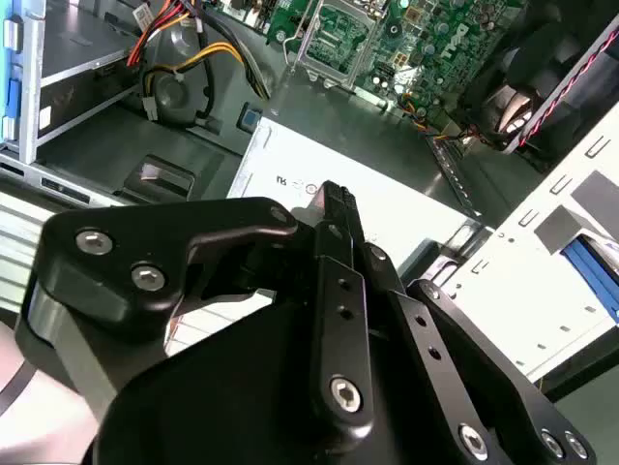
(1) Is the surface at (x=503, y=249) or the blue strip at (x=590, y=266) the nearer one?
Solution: the surface at (x=503, y=249)
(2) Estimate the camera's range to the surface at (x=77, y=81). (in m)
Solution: 0.232 m
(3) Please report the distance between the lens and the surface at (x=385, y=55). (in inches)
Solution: 11.8 in
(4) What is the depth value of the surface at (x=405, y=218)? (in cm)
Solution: 22.1 cm
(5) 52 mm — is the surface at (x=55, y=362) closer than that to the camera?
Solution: no
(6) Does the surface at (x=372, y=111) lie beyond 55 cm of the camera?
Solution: no
